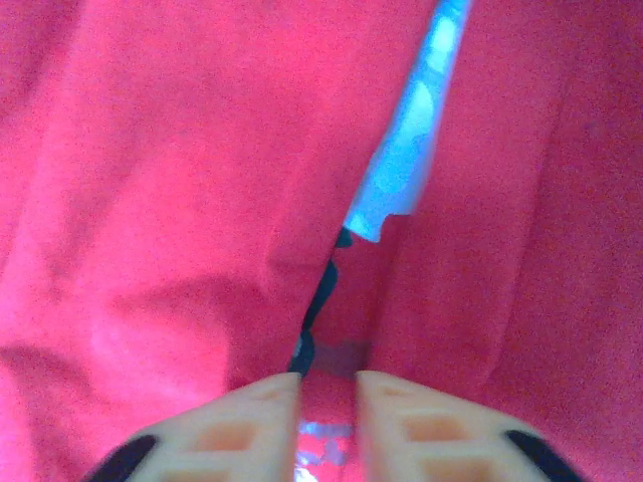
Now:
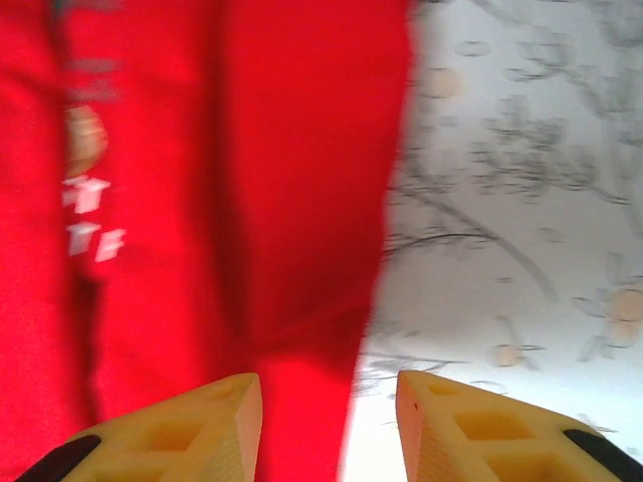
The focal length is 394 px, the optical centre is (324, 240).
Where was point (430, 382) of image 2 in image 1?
on the gripper
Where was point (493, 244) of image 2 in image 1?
out of view
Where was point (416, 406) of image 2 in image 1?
on the gripper
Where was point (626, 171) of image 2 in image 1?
out of view
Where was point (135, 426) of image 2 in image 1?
on the gripper
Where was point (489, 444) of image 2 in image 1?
on the gripper
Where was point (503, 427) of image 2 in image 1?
on the gripper
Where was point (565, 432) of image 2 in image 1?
on the gripper
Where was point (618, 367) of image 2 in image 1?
out of view
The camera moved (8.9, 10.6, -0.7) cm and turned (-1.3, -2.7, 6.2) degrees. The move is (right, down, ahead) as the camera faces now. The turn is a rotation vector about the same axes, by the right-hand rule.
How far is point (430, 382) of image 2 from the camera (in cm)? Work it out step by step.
Same point in image 1: it moves with the camera, so can't triangulate
Depth by eye ≈ 8.2 cm
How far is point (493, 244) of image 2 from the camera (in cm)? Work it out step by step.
Same point in image 1: out of view, so can't triangulate
Depth by eye ≈ 12.3 cm
